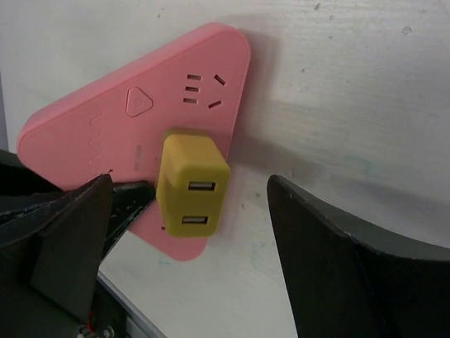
Query: To stop the socket from being pushed sideways into the yellow charger, which side of the socket should a stopper go on, right or left, as the camera sees it?
Result: Right
Query: When shrinking the frame from the right edge only, which survives the crop longest, the socket or the yellow charger?
Result: The socket
Query: Which is safer from a crop that removes the top part of the photo, the socket or the yellow charger?
Result: The yellow charger
Query: If this photo were flipped upside down, would the socket appear below the yellow charger?
Result: Yes
